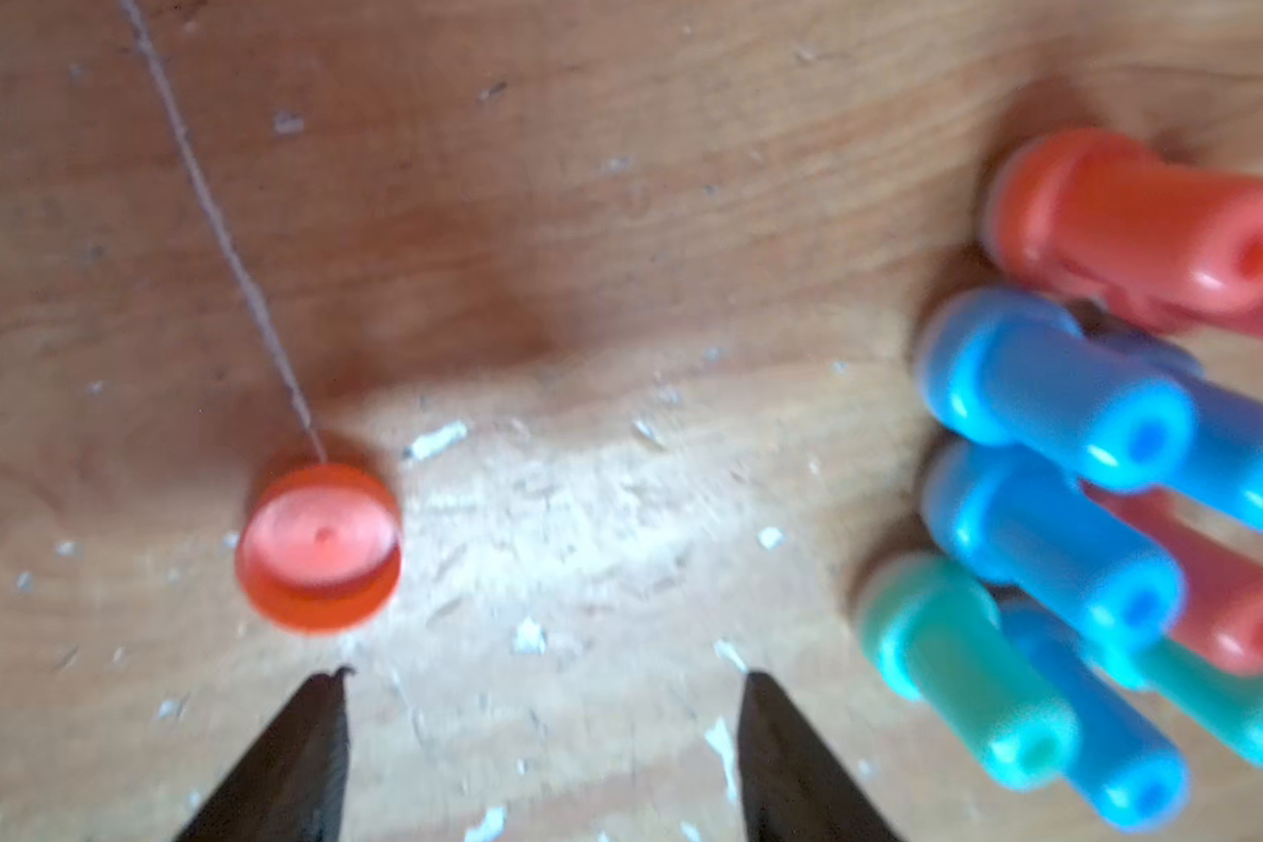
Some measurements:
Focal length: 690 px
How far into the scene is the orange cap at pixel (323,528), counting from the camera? 114 millimetres
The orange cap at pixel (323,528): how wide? 26 millimetres
